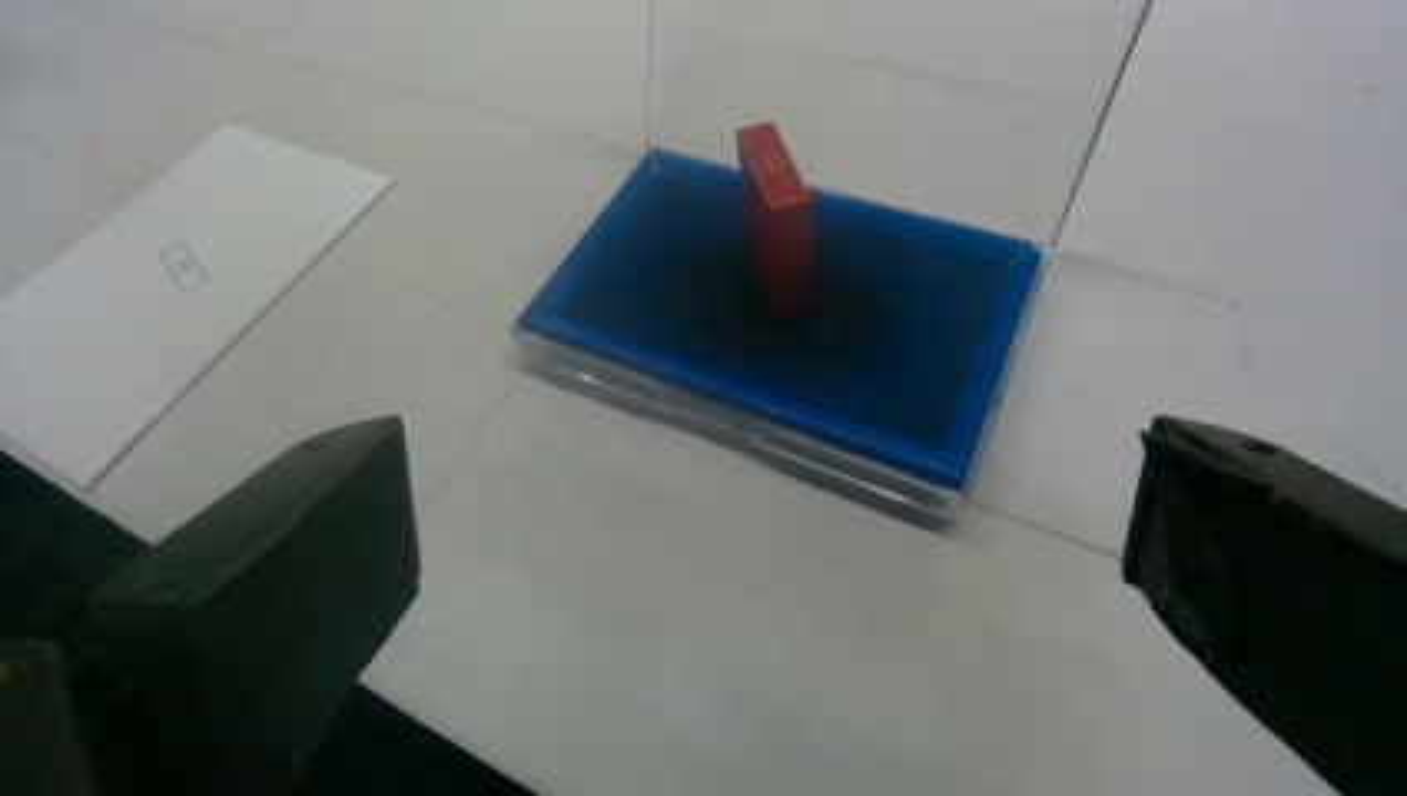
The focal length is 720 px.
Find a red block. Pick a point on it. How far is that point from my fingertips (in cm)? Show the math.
Where the fingertips would meet: at (759, 439), depth ≈ 11.2 cm
Red block: at (774, 213), depth ≈ 17.3 cm
Forward = object depth - fingertip depth = 17.3 - 11.2 = 6.1 cm
Right of the fingertips ≈ 0.9 cm
Down from the fingertips ≈ -5.0 cm
Distance = √(forward² + right² + down²) = √(6.1² + 0.9² + (-5.0)²) = 7.9 cm
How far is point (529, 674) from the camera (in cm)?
17.6
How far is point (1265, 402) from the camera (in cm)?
19.2
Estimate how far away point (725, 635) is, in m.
0.176
